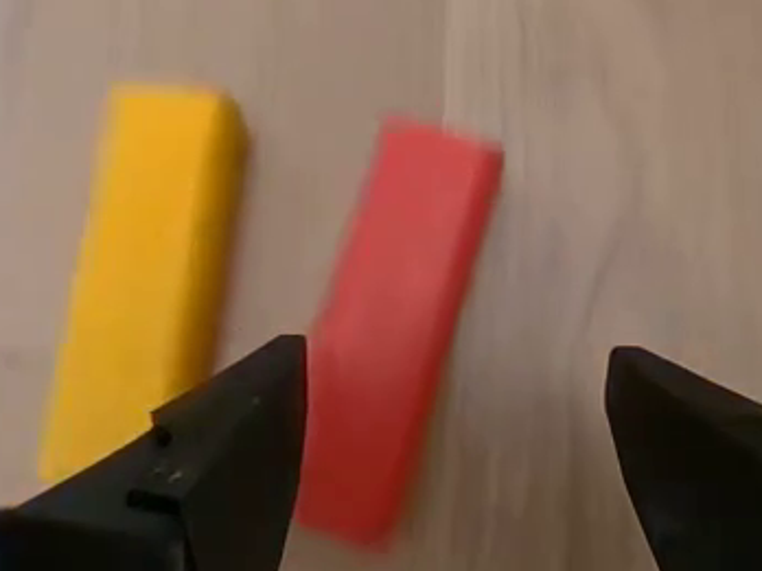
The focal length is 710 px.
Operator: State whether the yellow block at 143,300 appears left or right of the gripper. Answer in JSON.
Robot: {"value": "left"}
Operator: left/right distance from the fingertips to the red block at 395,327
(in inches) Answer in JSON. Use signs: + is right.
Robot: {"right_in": -0.5}
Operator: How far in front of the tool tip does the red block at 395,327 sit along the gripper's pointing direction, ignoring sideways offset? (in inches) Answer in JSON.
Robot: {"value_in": 0.7}
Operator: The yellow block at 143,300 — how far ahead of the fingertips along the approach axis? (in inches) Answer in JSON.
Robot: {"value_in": 0.7}
